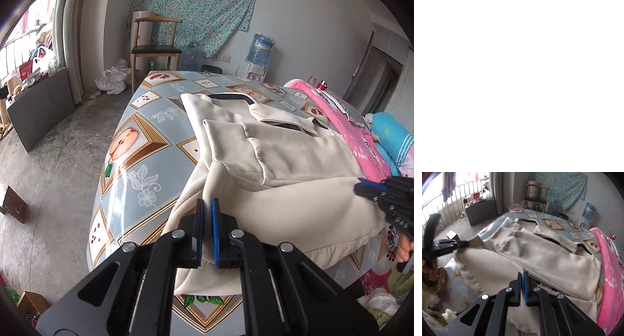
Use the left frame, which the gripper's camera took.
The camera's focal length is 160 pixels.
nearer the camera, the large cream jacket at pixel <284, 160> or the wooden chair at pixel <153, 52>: large cream jacket
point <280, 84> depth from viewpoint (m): 1.85
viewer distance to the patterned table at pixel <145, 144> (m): 0.23
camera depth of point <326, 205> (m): 0.14
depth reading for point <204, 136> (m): 0.23
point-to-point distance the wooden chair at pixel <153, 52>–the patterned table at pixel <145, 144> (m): 1.14
